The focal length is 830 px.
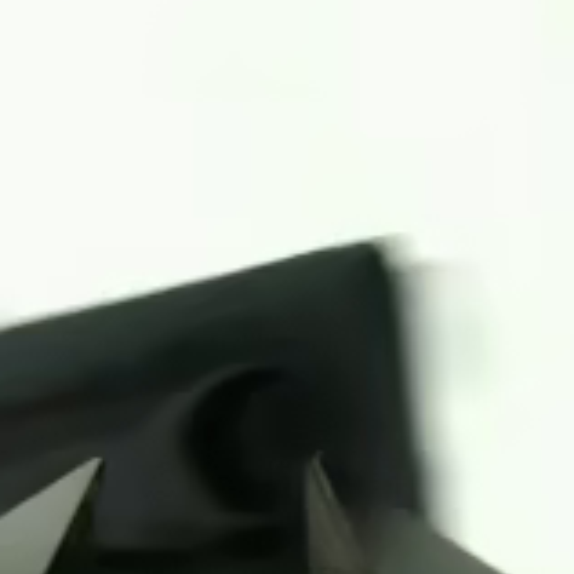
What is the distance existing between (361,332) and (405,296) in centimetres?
1.4

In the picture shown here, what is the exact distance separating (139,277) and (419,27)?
0.110m

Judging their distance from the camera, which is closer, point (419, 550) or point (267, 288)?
point (419, 550)

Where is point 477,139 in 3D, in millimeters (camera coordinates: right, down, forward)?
(38, -29, 174)

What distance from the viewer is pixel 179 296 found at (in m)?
0.229

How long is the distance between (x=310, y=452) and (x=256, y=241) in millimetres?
56

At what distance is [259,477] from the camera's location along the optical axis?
8.69 inches

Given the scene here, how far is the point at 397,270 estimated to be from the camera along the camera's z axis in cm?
19.2

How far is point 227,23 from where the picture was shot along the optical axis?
206 mm

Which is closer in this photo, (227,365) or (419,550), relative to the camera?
(419,550)

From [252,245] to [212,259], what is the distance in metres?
0.015

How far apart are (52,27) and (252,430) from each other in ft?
0.436

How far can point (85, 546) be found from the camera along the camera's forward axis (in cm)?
17.0

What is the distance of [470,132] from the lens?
17.5cm

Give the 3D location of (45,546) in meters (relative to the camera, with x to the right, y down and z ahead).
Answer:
(-0.041, 0.045, 0.138)

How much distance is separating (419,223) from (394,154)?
16mm

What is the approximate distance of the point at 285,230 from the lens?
0.683ft

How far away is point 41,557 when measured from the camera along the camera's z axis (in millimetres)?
135

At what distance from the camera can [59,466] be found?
0.251 metres

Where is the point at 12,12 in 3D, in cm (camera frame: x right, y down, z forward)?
(-8.5, -8.5, 25.5)
